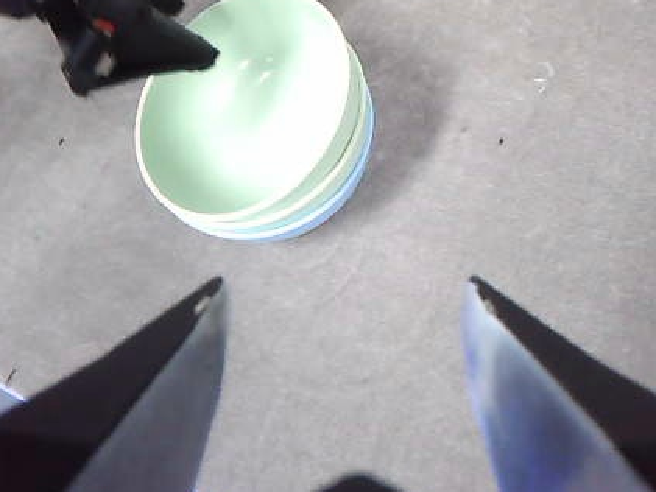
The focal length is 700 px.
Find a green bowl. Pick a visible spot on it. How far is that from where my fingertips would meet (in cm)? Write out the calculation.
Where the fingertips would meet: at (346, 295), depth ~ 13.4 cm
Green bowl: at (232, 134), depth ~ 43.6 cm
Forward = object depth - fingertip depth = 43.6 - 13.4 = 30.2 cm
Right of the fingertips ~ -7.1 cm
Down from the fingertips ~ -4.1 cm
Distance = sqrt(forward**2 + right**2 + down**2) = sqrt(30.2**2 + (-7.1)**2 + (-4.1)**2) = 31.3 cm
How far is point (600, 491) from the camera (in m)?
0.079
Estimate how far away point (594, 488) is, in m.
0.081
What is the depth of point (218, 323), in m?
0.119
